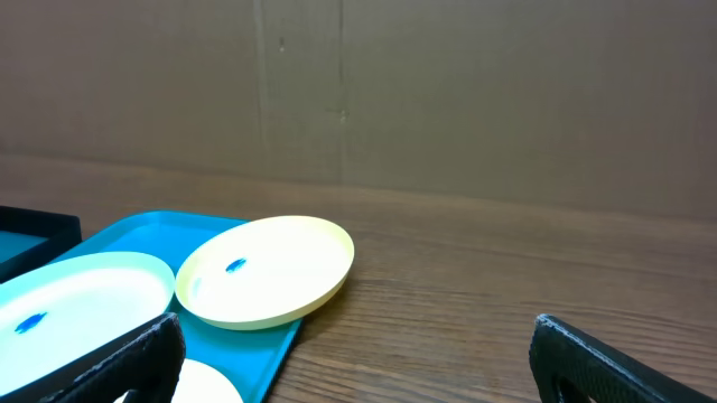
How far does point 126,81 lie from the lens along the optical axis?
67.3cm

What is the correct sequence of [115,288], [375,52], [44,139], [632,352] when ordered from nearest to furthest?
[632,352] < [115,288] < [375,52] < [44,139]

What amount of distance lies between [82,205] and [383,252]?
48.0cm

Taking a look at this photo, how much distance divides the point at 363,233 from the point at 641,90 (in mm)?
431

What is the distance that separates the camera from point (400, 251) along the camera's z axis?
0.461m

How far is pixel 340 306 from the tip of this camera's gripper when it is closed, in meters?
0.284

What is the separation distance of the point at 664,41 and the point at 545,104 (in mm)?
154

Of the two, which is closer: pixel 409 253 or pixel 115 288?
pixel 115 288

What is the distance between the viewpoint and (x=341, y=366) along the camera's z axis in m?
0.302

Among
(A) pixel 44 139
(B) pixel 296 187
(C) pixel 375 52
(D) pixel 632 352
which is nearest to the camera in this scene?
(D) pixel 632 352

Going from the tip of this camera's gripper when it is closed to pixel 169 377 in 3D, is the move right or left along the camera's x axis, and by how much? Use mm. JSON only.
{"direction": "left", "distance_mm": 45}

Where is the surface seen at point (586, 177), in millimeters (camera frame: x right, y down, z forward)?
(357, -35, 557)

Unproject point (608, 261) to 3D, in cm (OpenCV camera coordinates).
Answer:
(31.3, 7.6, 44.5)

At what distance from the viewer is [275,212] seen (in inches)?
21.82

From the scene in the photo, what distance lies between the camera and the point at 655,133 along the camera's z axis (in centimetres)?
51.3

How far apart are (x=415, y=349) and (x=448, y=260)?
151 mm

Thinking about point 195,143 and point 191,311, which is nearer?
point 191,311

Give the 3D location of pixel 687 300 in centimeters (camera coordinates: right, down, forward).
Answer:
(35.0, 10.6, 38.0)

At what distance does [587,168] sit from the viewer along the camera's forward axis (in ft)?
1.812

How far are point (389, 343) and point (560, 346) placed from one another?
26.3cm

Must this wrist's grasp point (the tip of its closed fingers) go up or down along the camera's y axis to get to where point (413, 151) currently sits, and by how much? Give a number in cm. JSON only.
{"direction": "up", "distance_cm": 11.5}

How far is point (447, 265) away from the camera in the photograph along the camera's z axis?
434 millimetres

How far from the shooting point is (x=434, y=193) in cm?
62.3

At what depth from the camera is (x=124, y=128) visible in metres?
0.717

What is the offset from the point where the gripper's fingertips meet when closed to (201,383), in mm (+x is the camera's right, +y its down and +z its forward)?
(-109, 95, 161)

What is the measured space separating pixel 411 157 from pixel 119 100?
0.568m

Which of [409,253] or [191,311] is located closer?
[191,311]
